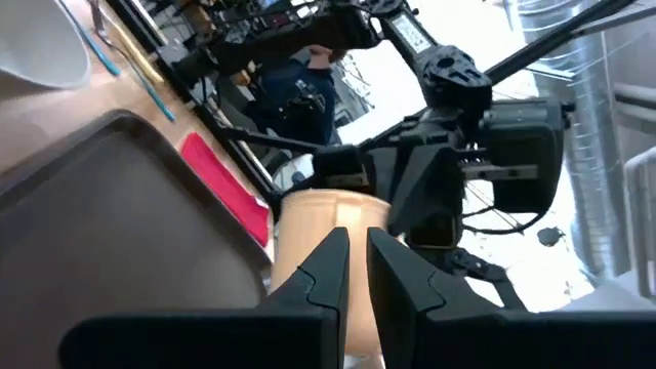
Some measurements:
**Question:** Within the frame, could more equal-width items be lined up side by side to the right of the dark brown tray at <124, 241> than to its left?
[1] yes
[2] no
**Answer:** [1] yes

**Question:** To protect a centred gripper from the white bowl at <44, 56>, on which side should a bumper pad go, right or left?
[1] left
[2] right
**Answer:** [1] left

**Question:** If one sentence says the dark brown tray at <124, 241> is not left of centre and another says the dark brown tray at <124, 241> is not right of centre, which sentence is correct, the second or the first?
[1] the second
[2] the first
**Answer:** [1] the second

